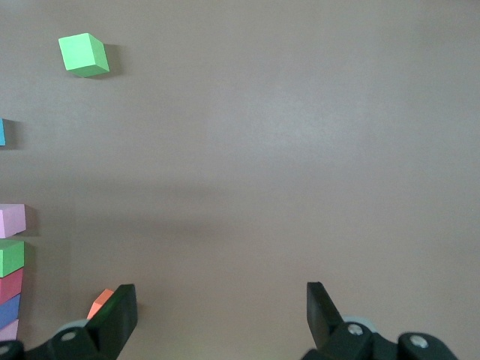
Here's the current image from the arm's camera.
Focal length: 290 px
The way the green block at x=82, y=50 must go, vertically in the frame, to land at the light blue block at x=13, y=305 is down.
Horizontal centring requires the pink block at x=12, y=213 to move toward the right.
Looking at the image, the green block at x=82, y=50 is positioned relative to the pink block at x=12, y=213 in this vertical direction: up.
